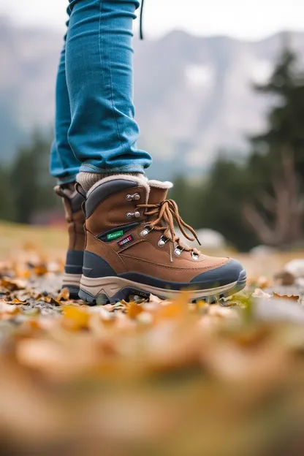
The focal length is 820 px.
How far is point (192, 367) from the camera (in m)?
0.859
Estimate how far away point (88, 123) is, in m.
1.398
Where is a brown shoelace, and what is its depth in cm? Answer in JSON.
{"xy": [169, 219], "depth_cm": 142.5}
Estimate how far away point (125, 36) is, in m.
1.398
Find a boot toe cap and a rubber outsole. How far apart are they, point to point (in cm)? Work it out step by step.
Boot toe cap: at (222, 274), depth: about 141.9 cm
Rubber outsole: at (134, 289), depth: about 143.0 cm
Offset across the image: about 15.5 cm
Depth offset = 143.0 - 141.9 = 1.1 cm
Distance = sqrt(offset across the image^2 + depth offset^2) = sqrt(15.5^2 + 1.1^2) = 15.5 cm
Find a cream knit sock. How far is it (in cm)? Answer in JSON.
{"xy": [96, 177], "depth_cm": 141.6}
